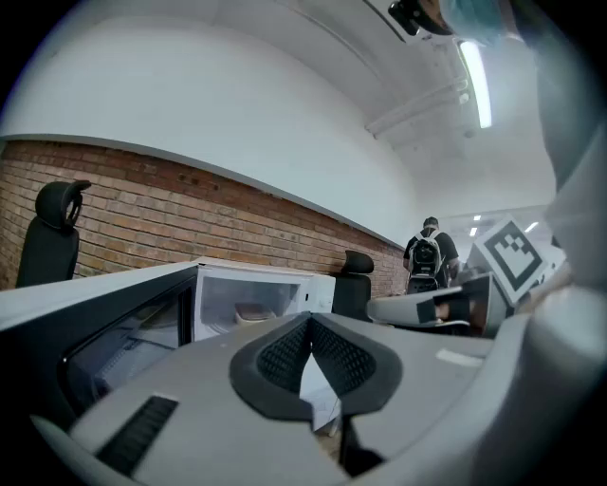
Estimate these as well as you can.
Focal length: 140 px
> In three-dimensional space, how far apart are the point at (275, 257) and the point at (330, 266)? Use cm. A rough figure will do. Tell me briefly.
48 centimeters
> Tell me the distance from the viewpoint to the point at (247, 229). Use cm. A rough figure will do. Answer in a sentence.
The point at (247, 229) sits about 78 centimeters away.
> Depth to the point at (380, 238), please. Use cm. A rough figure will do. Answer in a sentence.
Its depth is about 150 centimeters.
